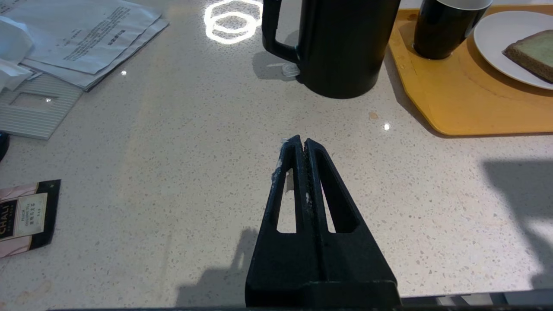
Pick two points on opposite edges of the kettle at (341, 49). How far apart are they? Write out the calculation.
Actual size ≈ 16.5 cm
Edges: (265, 49), (385, 49)
Apparent size = 385 - 265 = 120 px
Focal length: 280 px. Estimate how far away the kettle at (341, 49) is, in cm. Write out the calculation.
Depth = focal length · actual size / apparent size = 280 · 16.5 / 120 = 38.5 cm
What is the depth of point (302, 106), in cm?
42.4
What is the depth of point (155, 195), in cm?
34.7
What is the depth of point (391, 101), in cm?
42.8
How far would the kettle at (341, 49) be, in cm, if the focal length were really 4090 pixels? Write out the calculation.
Depth = focal length · actual size / apparent size = 4090 · 16.5 / 120 = 562.4 cm
